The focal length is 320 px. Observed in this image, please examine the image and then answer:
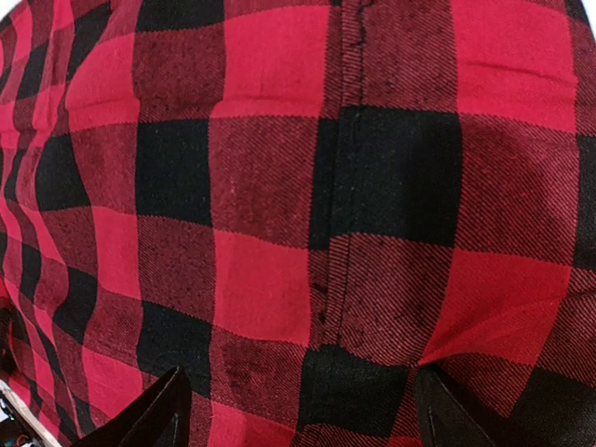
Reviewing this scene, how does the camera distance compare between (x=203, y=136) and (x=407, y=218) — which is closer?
(x=407, y=218)

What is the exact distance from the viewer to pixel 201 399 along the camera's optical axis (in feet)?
0.397

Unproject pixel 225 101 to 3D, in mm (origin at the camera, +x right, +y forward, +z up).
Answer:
(-25, 100, 41)

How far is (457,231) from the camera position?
0.078 metres

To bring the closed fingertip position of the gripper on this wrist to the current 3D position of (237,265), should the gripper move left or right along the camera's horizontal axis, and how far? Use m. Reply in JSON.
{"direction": "left", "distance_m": 0.022}

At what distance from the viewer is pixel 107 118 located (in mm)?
123

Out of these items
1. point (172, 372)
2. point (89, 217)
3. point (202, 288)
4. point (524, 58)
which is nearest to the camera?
point (524, 58)

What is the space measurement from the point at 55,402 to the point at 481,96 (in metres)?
0.379

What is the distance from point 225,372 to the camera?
11.6 centimetres

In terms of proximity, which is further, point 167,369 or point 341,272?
point 167,369

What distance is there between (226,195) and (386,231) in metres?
0.053

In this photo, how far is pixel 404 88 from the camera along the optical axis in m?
0.078

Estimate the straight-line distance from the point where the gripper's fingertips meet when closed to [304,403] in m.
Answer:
0.015

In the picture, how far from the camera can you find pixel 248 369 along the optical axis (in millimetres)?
111

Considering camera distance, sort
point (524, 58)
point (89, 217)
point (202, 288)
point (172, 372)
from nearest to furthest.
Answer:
1. point (524, 58)
2. point (172, 372)
3. point (202, 288)
4. point (89, 217)

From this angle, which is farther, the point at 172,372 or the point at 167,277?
the point at 167,277

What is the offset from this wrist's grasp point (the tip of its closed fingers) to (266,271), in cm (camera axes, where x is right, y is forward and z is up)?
(-1.2, 1.0, 3.7)

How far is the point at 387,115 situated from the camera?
82 millimetres

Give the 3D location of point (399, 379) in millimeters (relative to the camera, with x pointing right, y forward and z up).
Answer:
(31, 88, -49)

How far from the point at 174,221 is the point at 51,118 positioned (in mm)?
121

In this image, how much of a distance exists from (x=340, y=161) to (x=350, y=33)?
0.127ft

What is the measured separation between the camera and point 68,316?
16.2 cm

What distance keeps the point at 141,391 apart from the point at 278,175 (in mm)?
135

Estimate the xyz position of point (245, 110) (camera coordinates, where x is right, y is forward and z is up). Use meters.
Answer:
(-0.017, 0.097, 0.036)

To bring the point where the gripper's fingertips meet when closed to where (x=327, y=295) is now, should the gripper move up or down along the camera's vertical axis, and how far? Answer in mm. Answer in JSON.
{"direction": "up", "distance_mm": 31}

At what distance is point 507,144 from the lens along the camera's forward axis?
0.069 metres
